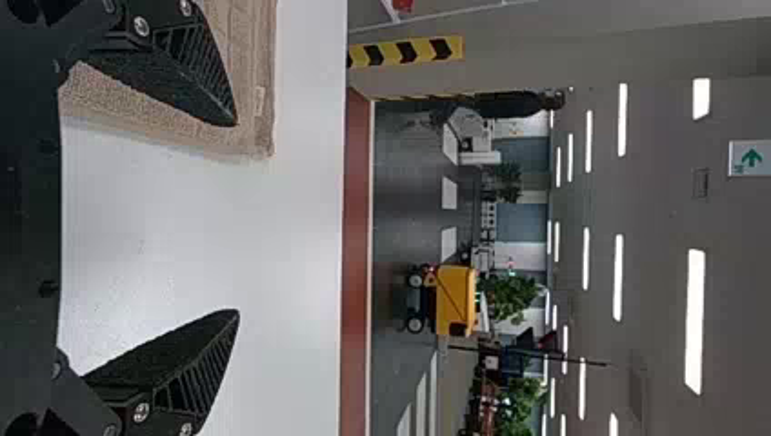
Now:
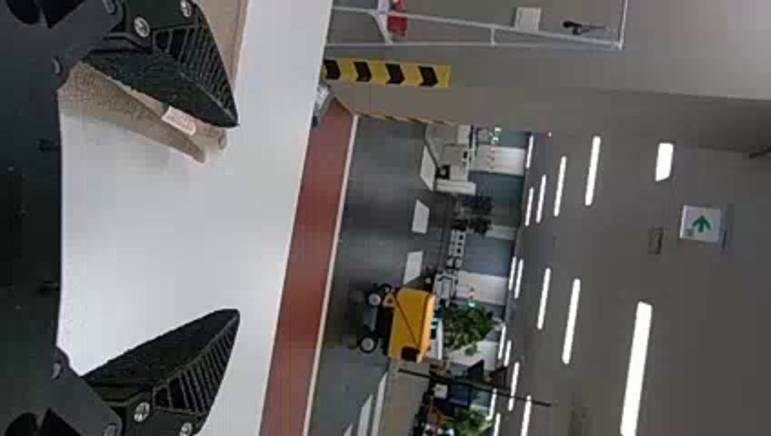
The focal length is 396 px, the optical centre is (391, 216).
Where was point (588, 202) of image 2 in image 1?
[621, 153]
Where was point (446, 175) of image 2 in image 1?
[469, 147]
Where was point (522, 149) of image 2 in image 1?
[544, 110]
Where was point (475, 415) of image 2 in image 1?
[529, 382]
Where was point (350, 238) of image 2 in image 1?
[383, 224]
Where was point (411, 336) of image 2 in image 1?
[457, 312]
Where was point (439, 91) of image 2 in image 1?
[453, 63]
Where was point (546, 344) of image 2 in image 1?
[594, 304]
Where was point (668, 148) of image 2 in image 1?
[704, 83]
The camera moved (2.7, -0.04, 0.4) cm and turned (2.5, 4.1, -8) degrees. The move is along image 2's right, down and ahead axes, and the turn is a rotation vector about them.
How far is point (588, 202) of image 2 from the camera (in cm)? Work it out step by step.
Same point in image 1: (621, 153)
Lens distortion: small
Without the rotation = (621, 153) rotated by (-2.5, -4.1, 8) degrees = (589, 202)
Shift in x = 589 - 588 = 1 px, too small to triangulate
Depth by eye ~ 624.8 cm
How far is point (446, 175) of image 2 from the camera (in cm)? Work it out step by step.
Same point in image 1: (469, 147)
Lens distortion: small
Without the rotation = (469, 147) rotated by (-2.5, -4.1, 8) degrees = (447, 175)
Shift in x = 447 - 446 = 1 px, too small to triangulate
Depth by eye ~ 941.4 cm
